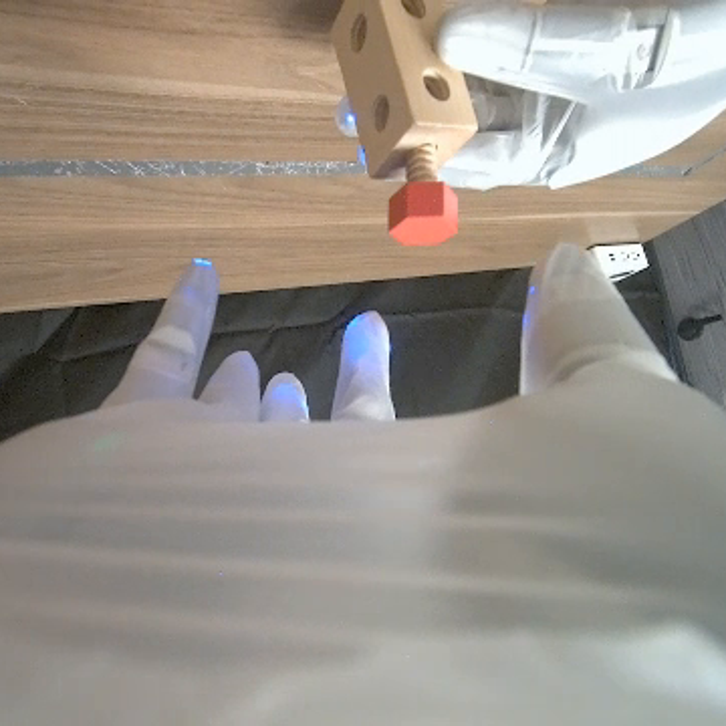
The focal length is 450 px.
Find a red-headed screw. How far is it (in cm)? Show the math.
Pixel: (420, 208)
Edge pixels: (396, 195), (454, 195)
Size in pixels = 454 - 396 = 58 px
Actual size ≈ 2.1 cm
Depth = focal length * actual size / size in pixels = 450 * 2.1 / 58 = 16.3 cm
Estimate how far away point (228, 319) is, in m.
0.63
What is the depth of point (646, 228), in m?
0.82
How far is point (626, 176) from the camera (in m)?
0.59
